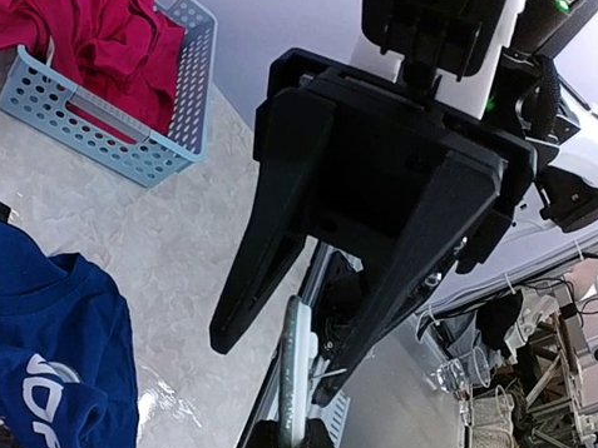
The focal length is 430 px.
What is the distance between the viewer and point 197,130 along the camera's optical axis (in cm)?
44.2

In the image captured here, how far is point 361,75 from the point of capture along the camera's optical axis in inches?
5.91

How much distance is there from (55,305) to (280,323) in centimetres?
29.3

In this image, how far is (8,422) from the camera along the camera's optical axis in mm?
194

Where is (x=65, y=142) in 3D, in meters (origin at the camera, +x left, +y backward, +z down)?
(0.226, -0.380, -0.079)

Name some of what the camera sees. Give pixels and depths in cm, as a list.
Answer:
- round brooch (299, 378): 8.5 cm
- pale blue basket (117, 140): 38.3 cm

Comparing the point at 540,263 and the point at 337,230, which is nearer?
the point at 337,230

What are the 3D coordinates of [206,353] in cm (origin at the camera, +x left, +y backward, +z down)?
(9.3, -42.5, 13.2)

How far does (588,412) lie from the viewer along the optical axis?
9.018 feet

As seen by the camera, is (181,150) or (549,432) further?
(549,432)

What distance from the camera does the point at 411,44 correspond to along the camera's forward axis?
0.385ft

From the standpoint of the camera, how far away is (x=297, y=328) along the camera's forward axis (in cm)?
9.3

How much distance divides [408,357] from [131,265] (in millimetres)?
559

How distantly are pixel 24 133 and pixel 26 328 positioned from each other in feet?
0.616

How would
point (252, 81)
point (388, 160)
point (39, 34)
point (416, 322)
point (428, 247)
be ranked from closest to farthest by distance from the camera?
1. point (428, 247)
2. point (388, 160)
3. point (39, 34)
4. point (252, 81)
5. point (416, 322)

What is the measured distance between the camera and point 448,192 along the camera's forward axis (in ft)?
0.396

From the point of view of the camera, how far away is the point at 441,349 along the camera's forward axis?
91.7 centimetres

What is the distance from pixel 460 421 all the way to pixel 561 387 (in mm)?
3372
